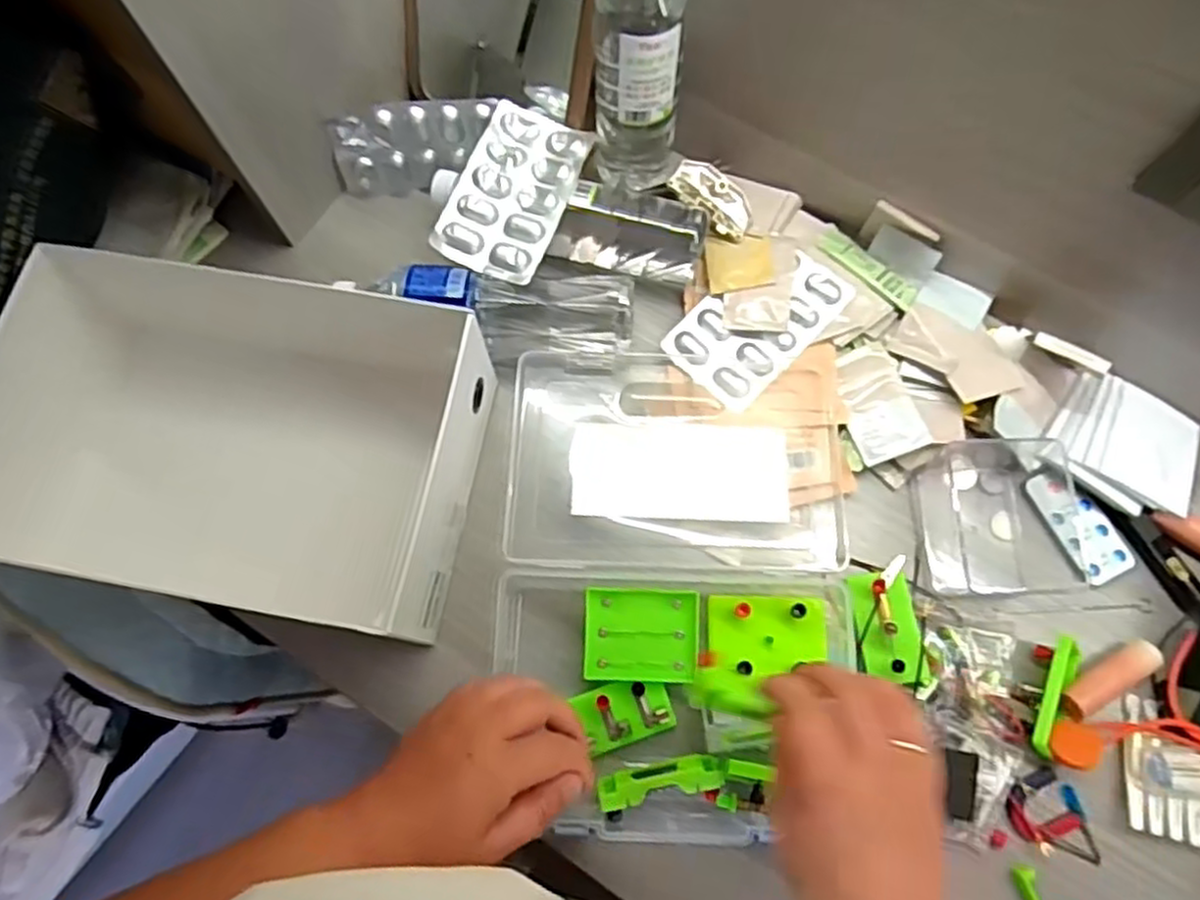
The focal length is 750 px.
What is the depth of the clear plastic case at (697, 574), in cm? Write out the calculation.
Edge pixels: (672, 366), (672, 841)
Actual size: about 32.6 cm
Size in the image = 841 - 366 = 475 px
Distance from the camera = focal length * actual size / size in the image = 750 * 32.6 / 475 = 51.5 cm
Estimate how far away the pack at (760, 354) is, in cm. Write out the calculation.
Edge pixels: (698, 386), (822, 263)
Actual size: about 13.3 cm
Size in the image = sqrt((822 - 698)^2 + (386 - 263)^2) = 175 px
Distance from the camera = focal length * actual size / size in the image = 750 * 13.3 / 175 = 57.0 cm
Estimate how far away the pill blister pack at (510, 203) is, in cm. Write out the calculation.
Edge pixels: (546, 117), (474, 272)
Actual size: about 12.7 cm
Size in the image = sqrt((546 - 474)^2 + (272 - 117)^2) = 171 px
Distance from the camera = focal length * actual size / size in the image = 750 * 12.7 / 171 = 55.7 cm
